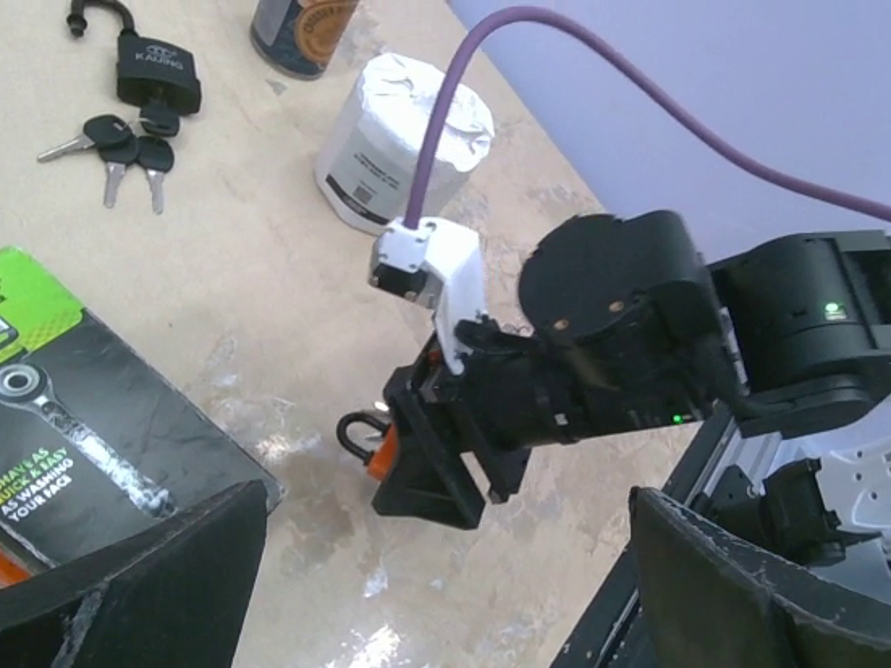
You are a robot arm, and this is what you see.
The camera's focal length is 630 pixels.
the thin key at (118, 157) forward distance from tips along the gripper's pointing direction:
13 in
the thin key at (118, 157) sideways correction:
9 in left
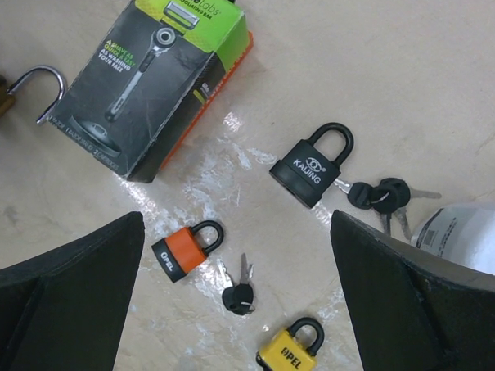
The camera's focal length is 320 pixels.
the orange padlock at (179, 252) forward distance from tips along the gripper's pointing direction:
3 in
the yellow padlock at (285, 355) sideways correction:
2 in right
